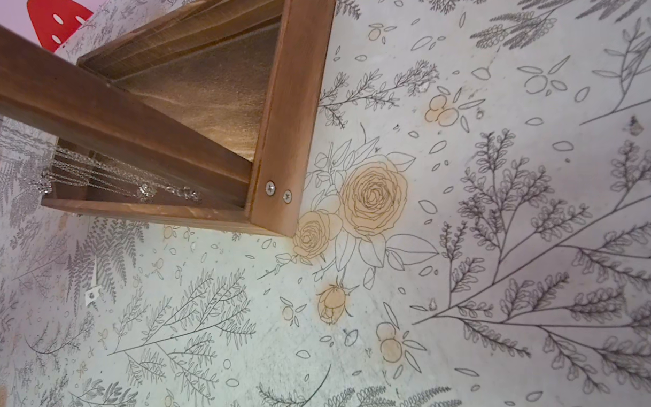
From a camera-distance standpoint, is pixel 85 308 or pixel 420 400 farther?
pixel 85 308

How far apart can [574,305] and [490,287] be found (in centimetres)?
2.9

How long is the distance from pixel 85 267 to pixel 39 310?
10.7 cm

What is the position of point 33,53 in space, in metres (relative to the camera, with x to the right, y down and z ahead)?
(-0.101, -0.048, 0.123)

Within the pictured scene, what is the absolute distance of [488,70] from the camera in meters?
0.175

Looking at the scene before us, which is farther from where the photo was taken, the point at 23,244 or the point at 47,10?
the point at 47,10

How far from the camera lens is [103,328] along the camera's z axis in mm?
308

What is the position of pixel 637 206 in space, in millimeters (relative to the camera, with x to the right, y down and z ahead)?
(111, 2, 132)

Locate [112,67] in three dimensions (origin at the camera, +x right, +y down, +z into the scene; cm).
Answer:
(-22.5, -13.2, 37.8)

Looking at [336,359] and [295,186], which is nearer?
[336,359]

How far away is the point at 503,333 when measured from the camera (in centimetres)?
14.2

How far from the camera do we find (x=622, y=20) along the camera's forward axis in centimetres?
15.1

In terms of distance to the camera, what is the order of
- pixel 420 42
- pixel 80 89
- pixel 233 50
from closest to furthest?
pixel 80 89 → pixel 420 42 → pixel 233 50

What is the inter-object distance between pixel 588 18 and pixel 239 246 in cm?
20.9

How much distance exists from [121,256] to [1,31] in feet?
0.791

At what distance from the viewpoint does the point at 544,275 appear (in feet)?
0.462

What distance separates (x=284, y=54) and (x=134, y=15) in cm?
32.7

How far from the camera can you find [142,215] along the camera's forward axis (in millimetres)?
252

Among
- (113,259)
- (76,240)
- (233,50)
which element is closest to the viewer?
(233,50)

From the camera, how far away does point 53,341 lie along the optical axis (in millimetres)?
354

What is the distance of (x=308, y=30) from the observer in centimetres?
22.1

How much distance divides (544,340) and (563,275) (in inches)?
0.96

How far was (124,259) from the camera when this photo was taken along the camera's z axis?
1.035 feet
